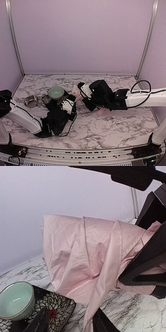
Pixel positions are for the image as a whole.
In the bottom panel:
> How much does the wrist need to advance for the fingertips to be even with the pale green bowl at (14, 300)?
Roughly 5.3 inches
> In a straight line, how far is the umbrella at (88, 259) from the fingertips?
Roughly 1.9 inches
> The pale green bowl at (14, 300) — left of the gripper or not? True or false?
True
